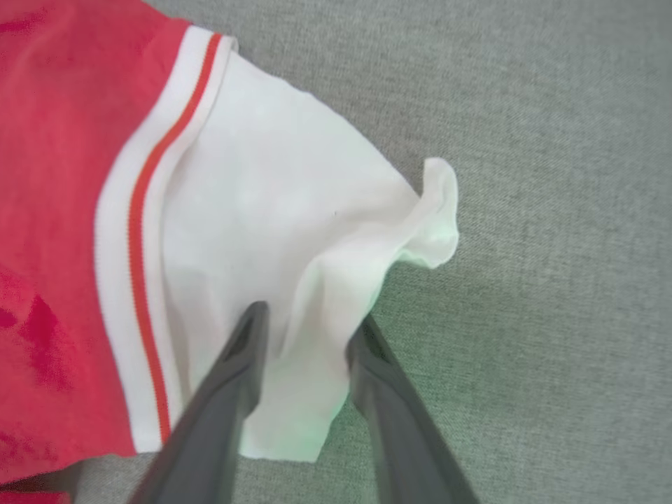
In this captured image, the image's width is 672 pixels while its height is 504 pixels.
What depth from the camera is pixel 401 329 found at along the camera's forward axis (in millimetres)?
126

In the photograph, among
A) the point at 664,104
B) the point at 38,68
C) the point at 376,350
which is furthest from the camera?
the point at 664,104

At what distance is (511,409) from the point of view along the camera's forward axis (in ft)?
0.415

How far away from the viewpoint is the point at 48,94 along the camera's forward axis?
0.115 m

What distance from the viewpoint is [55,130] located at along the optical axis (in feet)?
0.371

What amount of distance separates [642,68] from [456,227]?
108mm

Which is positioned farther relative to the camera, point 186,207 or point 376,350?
point 186,207

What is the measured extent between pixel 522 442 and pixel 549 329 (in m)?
0.042

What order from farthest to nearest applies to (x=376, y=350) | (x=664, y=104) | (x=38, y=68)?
1. (x=664, y=104)
2. (x=38, y=68)
3. (x=376, y=350)

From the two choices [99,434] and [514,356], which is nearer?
[99,434]

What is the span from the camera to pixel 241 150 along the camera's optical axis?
13.1cm

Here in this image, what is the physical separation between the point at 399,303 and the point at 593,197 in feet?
0.279

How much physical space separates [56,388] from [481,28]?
206 millimetres

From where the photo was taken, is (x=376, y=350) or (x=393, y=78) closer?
(x=376, y=350)

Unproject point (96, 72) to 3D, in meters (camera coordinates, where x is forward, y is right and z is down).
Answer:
(0.124, -0.089, -0.067)

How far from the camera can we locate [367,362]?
0.088 meters

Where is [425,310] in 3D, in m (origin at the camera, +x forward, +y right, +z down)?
(0.128, 0.032, 0.021)

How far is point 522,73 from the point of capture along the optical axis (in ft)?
0.477

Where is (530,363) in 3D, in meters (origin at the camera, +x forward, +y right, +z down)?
(0.129, 0.071, 0.041)

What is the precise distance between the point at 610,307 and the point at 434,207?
79 mm

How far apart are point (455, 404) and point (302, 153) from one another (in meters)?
0.108

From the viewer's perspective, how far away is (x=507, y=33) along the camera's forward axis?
0.148 meters

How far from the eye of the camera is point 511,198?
0.136 meters
